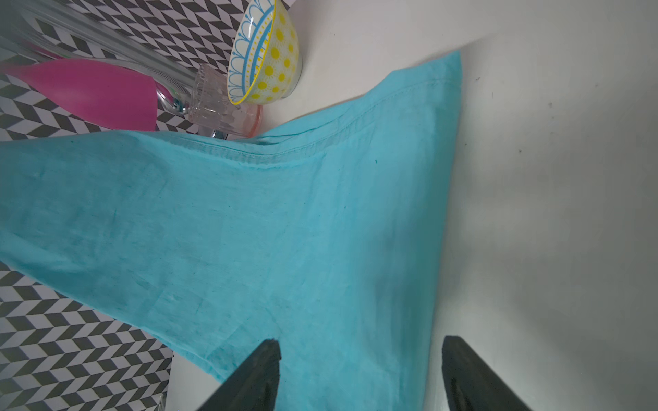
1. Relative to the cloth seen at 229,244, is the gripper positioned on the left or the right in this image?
right
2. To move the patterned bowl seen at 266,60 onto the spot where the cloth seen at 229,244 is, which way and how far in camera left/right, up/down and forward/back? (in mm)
left 50, then down 177, then forward 28
